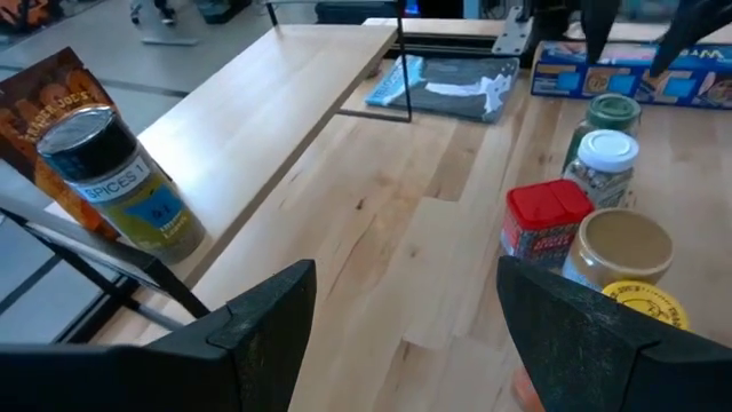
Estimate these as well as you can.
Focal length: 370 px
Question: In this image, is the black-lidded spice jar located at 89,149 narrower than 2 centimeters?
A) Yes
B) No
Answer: B)

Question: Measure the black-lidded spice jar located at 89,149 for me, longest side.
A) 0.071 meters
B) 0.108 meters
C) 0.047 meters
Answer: B)

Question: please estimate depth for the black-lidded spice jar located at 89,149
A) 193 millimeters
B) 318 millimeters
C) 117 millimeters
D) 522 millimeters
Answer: A)

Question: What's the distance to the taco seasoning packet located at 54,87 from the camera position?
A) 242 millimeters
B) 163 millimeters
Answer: A)

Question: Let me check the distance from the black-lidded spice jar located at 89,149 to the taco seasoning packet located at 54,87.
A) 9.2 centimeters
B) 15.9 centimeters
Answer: A)

